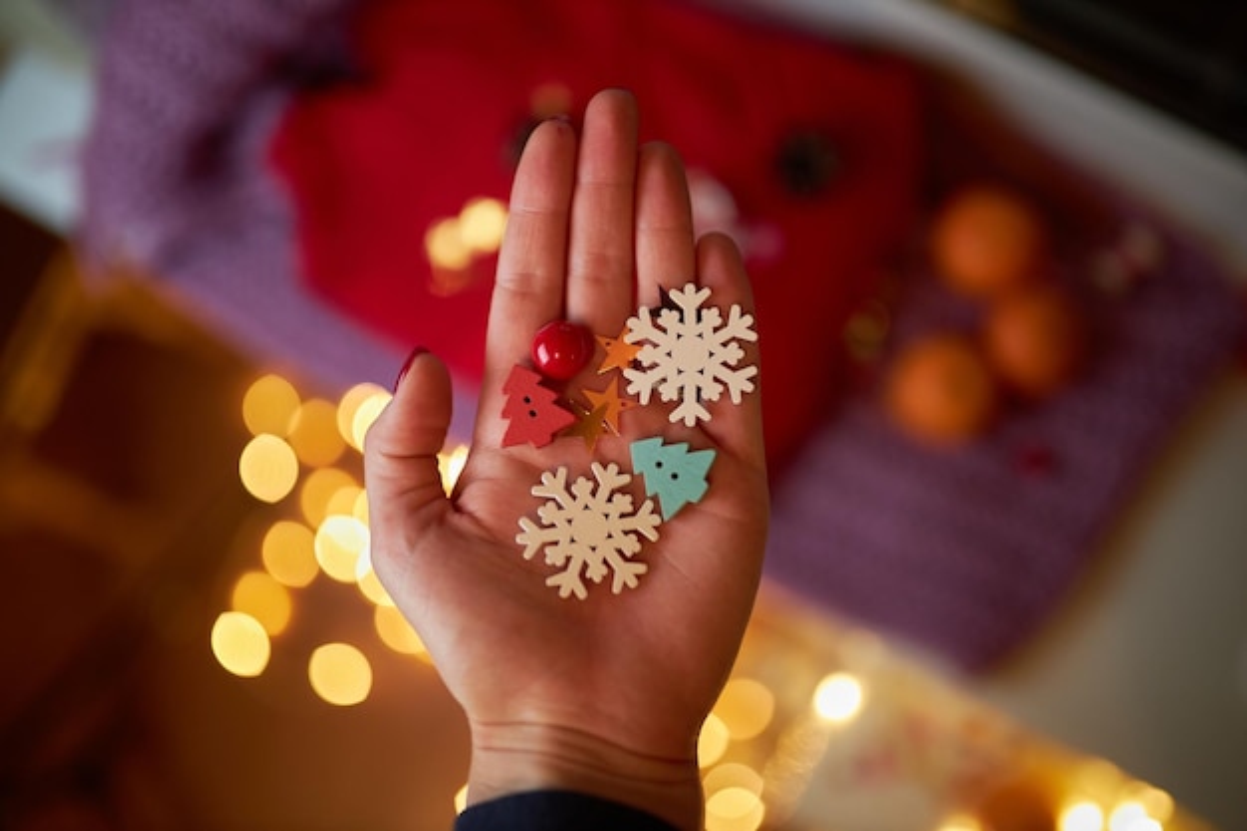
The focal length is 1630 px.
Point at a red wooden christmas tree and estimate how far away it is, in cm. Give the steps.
Location: (530, 409)
Edge pixels: (512, 369), (546, 443)
Span in the image = √((546 − 512)² + (443 − 369)²) = 81 px
Actual span ≈ 2.2 cm
Depth = focal length × actual span / span in the image = 1630 × 2.2 / 81 = 44.3 cm
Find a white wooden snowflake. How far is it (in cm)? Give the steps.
Location: (588, 531)
Edge pixels: (532, 493), (648, 566)
Span in the image = √((648 − 532)² + (566 − 493)²) = 137 px
Actual span ≈ 3.7 cm
Depth = focal length × actual span / span in the image = 1630 × 3.7 / 137 = 44.0 cm
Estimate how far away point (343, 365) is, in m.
0.625
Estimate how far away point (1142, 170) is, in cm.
59.8
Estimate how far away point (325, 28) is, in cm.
60.2
